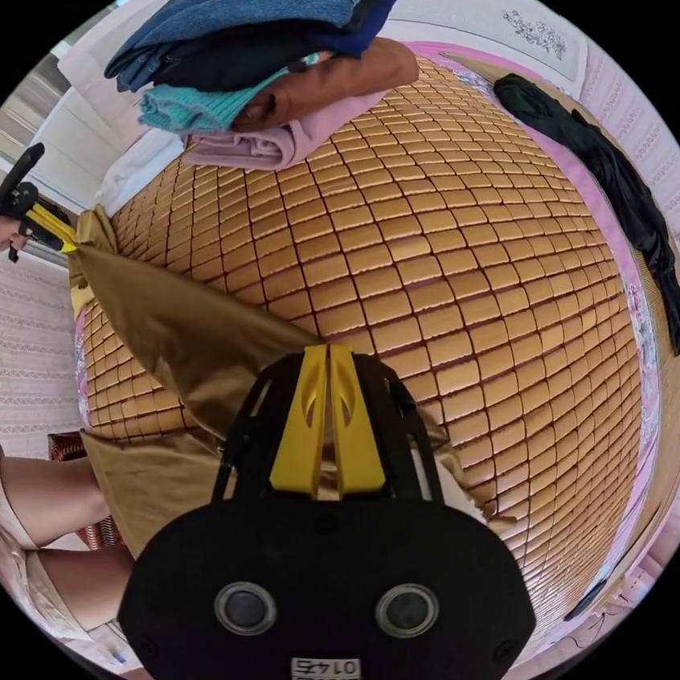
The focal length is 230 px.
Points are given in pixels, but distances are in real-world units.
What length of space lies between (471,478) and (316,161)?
0.424m

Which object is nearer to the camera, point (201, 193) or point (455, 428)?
point (455, 428)

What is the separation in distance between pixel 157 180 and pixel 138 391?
16.53 inches

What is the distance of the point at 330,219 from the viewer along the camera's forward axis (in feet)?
0.780

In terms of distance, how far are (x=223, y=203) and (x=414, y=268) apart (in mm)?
268

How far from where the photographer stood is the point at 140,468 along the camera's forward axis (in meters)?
0.205

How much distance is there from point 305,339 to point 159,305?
0.666 feet

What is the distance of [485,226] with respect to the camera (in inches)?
8.75

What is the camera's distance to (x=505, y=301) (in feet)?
0.681

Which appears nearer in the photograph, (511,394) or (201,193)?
(511,394)

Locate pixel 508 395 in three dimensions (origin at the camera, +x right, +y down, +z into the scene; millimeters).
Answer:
(175, 56, 195)

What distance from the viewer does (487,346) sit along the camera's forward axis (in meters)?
0.203

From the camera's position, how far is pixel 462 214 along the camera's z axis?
0.227 meters

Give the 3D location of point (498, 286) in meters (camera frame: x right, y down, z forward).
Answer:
(0.173, -0.058, 0.210)

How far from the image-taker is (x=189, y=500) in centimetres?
20.0

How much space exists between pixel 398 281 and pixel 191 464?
0.999 feet

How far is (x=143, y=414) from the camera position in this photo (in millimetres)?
220

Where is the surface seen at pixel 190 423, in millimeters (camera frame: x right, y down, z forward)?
(-168, 95, 212)

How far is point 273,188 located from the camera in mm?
253

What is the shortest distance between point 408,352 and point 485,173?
0.292 meters
